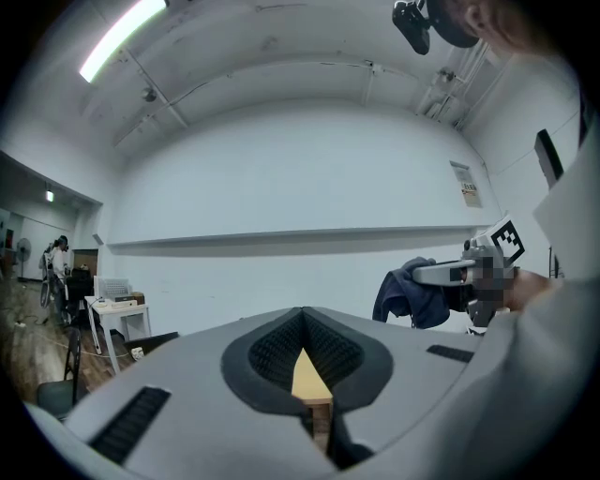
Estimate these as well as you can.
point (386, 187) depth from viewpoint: 98.1 cm
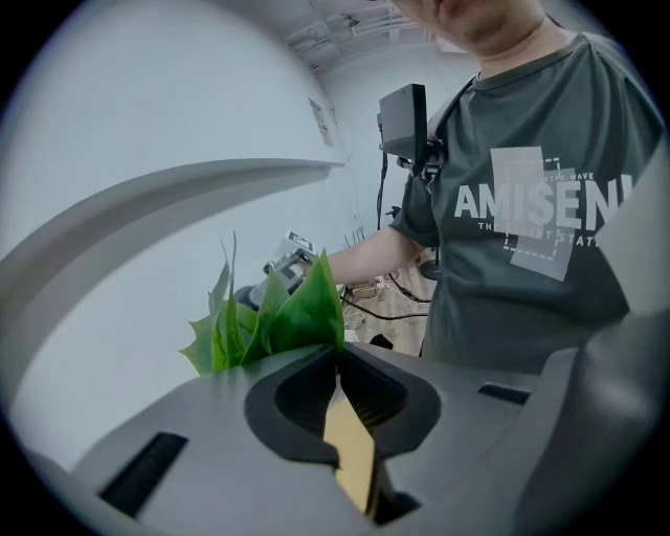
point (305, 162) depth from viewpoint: 108.5 cm
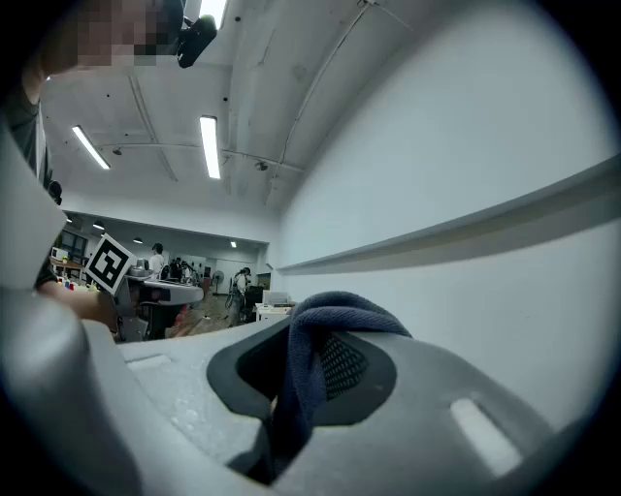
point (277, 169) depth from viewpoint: 228.4 cm
